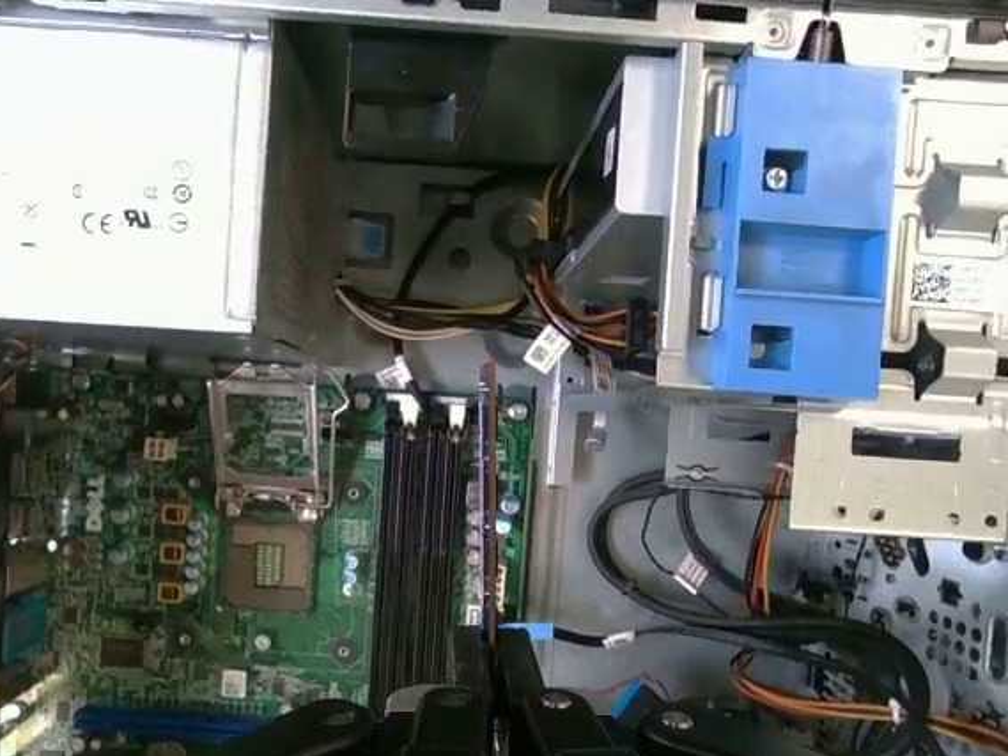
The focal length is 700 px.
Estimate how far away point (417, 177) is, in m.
0.333
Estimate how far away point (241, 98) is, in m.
0.181
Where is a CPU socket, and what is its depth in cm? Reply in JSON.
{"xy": [268, 567], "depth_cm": 32.9}
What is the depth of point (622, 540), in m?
0.346
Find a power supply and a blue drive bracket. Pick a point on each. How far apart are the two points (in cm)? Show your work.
Power supply: pixel (54, 160), depth ≈ 18.2 cm
Blue drive bracket: pixel (796, 232), depth ≈ 17.6 cm
Gap across the image ≈ 19.3 cm
Depth gap = 18.2 − 17.6 = 0.6 cm
Distance = √(gap across the image² + depth gap²) = √(19.3² + 0.6²) = 19.3 cm
